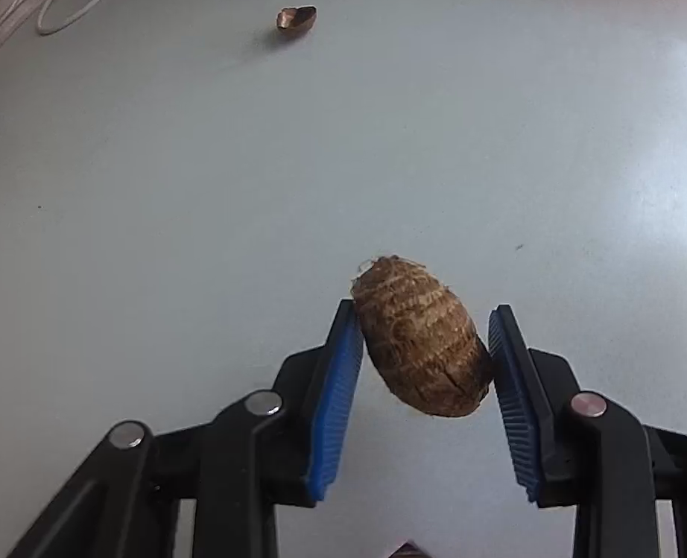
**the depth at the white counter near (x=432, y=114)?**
20.6 centimeters

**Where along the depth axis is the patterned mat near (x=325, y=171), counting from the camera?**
I don't see the patterned mat anywhere in the frame.

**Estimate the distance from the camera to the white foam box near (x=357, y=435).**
I'd need a view that shows the white foam box, and this one doesn't.

